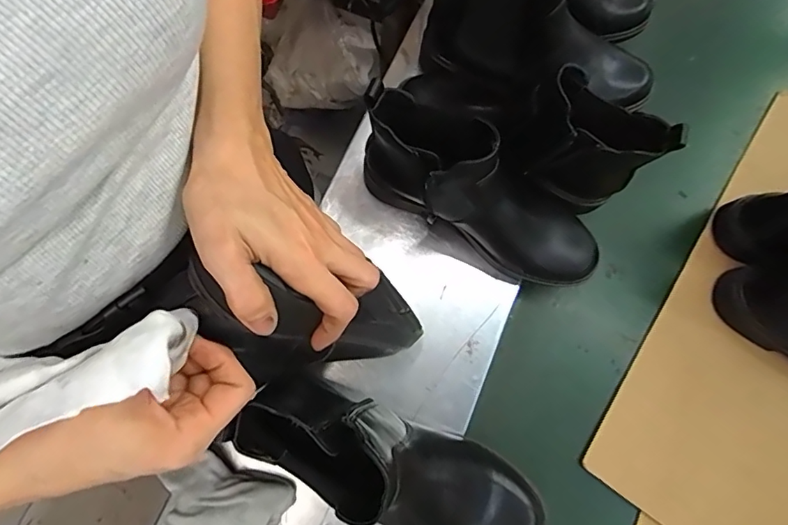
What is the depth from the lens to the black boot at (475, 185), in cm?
47.6
